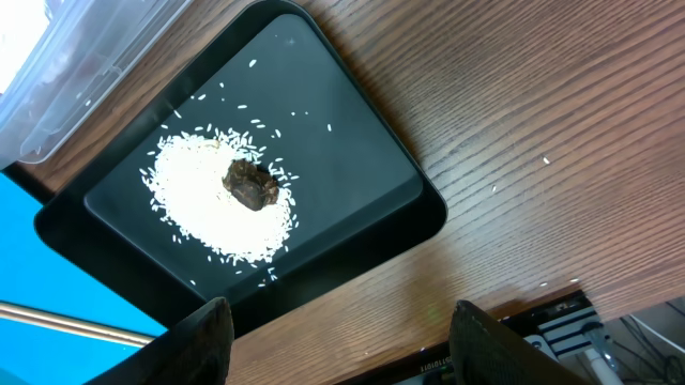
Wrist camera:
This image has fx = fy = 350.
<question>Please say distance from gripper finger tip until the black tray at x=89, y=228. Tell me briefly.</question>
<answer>295 mm away.</answer>
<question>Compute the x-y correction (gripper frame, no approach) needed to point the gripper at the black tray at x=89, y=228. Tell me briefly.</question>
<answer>Shift 216 mm left and 81 mm down.</answer>
